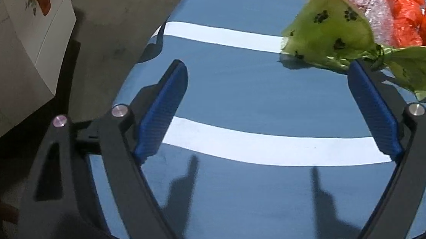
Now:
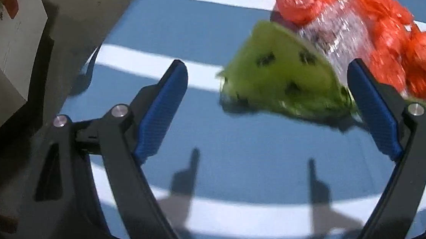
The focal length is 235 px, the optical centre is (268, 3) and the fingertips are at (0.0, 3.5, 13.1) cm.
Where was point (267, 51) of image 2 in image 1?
[322, 10]
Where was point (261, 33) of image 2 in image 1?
out of view
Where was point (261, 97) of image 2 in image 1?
[314, 53]
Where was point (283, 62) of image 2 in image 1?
[333, 20]
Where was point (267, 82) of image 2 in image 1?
[319, 39]
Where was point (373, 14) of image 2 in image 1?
out of view
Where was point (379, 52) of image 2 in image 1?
[400, 21]
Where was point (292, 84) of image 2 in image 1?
[339, 40]
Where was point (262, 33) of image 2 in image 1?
out of view
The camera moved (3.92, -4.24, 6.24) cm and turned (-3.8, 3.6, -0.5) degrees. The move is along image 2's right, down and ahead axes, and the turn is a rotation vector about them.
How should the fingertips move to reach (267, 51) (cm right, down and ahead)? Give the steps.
In image 1: (322, 10)
Lens distortion: small
Corrected for the turn = (322, 10) rotated by (3.8, -3.6, 0.5) degrees = (307, -5)
Shift in y = -5 − 51 = -56 px
Pixels from centre = -5 − 3 = -8 px
Depth = (focal length × move down − pixels from centre × move ahead) / shift = (235 × (-4.24) − (-8) × 6.24) / (-56) = (-996.4 − (-49.92)) / (-56) = -946.48 / (-56) = 16.9 cm
Right of the camera ≈ -0.1 cm
Down from the camera ≈ 3.6 cm
Offset = (right, down, depth) − fingertips = (-0.1, 3.6, 16.9) − (0.0, 3.5, 13.1) = (-0.1, 0.1, 3.8) cm
Is that point where the fingertips would close? no
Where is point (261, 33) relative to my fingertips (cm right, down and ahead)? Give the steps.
In image 1: out of view, so can't triangulate
Depth ≈ 15.9 cm
Right of the camera = (x − centre x) × depth / focal length = (261 − 268) × 15.9 / 235 = -0.5 cm
Down from the camera = (y − centre y) × depth / focal length = (33 − 3) × 15.9 / 235 = 2.0 cm
Offset = (right, down, depth) − fingertips = (-0.5, 2.0, 15.9) − (0.0, 3.5, 13.1) = (-0.5, -1.5, 2.8) cm
Is that point where the fingertips would close? no
